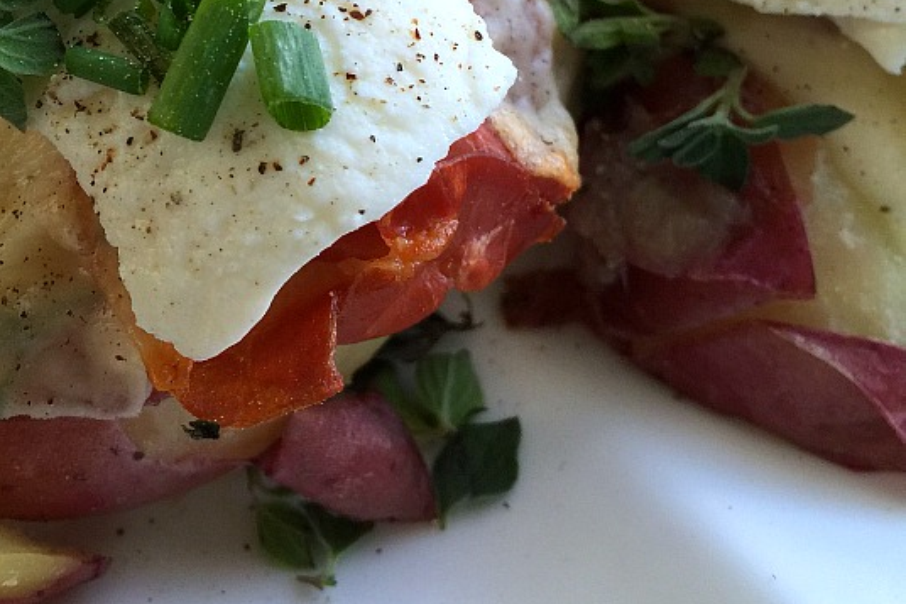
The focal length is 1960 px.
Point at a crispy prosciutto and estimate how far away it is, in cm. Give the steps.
Pixel: (372, 285)
Endpoints: (186, 406), (541, 176)
Apparent size = √((541 - 186)² + (406 - 176)²) = 423 px
Physical size ≈ 3.0 cm
Depth = focal length · physical size / apparent size = 1960 · 3.0 / 423 = 13.9 cm
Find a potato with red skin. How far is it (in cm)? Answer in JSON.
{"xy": [48, 454], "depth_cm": 15.2}
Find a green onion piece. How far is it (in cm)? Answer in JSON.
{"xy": [208, 54], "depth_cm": 12.8}
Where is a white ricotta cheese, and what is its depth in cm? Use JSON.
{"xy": [252, 163], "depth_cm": 12.9}
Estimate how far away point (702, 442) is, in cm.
16.4
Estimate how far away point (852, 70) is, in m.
0.160
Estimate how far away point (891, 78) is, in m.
0.160
